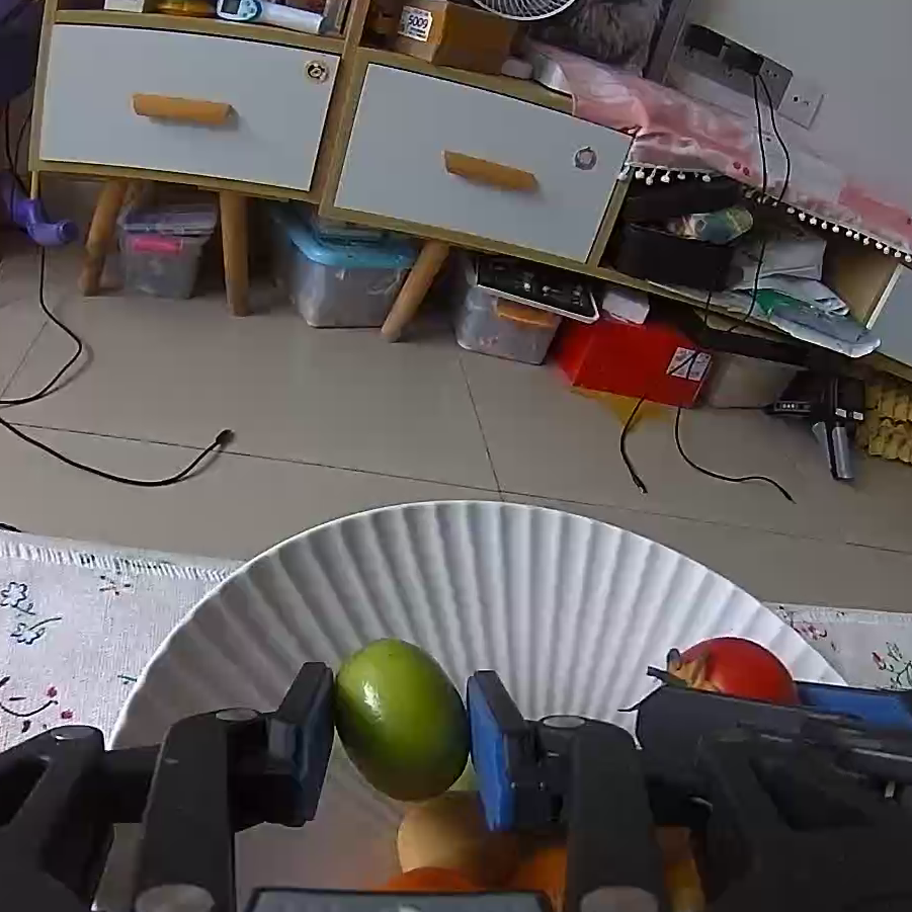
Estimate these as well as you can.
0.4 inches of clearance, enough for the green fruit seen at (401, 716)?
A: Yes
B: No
B
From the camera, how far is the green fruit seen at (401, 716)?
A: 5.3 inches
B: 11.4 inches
A
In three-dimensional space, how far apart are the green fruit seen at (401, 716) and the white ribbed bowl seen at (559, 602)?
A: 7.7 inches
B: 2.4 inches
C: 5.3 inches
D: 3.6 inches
D
